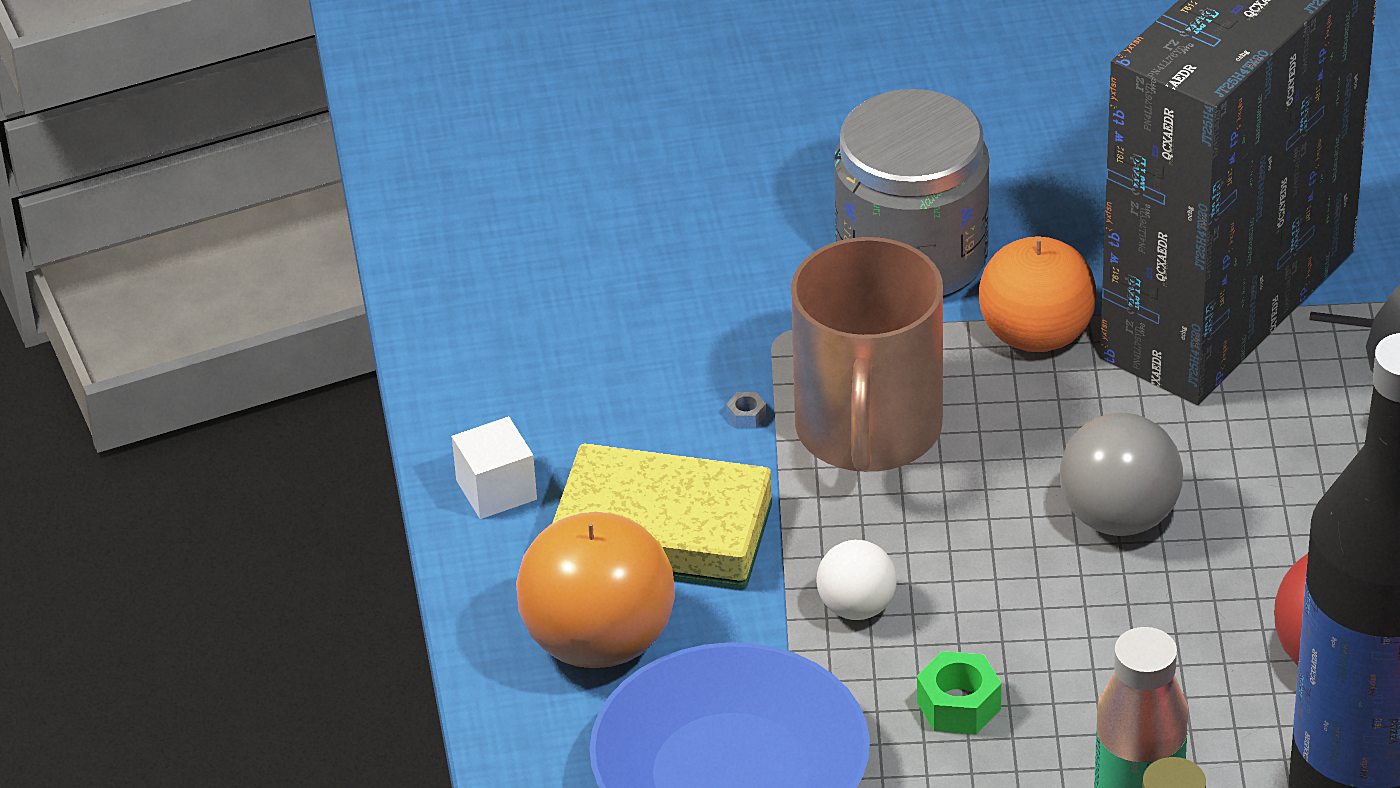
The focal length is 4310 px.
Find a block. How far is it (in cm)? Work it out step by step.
Pixel: (494, 467)
Opposite edges: (480, 426), (508, 508)
Size in the image = sqrt((508 - 480)^2 + (508 - 426)^2) = 87 px
Real size ≈ 4.8 cm
Distance from the camera = focal length * real size / size in the image = 4310 * 4.8 / 87 = 237.8 cm
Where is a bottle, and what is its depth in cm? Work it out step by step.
Pixel: (1139, 710)
Opposite edges: (1097, 706), (1187, 710)
Size in the image = sqrt((1187 - 1097)^2 + (710 - 706)^2) = 90 px
Real size ≈ 4.4 cm
Distance from the camera = focal length * real size / size in the image = 4310 * 4.4 / 90 = 210.7 cm
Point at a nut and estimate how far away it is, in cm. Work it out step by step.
Pixel: (959, 677)
Opposite edges: (917, 690), (1000, 694)
Size in the image = sqrt((1000 - 917)^2 + (694 - 690)^2) = 83 px
Real size ≈ 4.3 cm
Distance from the camera = focal length * real size / size in the image = 4310 * 4.3 / 83 = 223.3 cm
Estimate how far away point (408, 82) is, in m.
2.659
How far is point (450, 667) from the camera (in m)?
2.297
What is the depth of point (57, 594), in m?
3.545
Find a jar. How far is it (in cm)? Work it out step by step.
Pixel: (916, 179)
Opposite edges: (835, 192), (988, 192)
Size in the image = 988 - 835 = 153 px
Real size ≈ 8.7 cm
Distance from the camera = focal length * real size / size in the image = 4310 * 8.7 / 153 = 245.1 cm
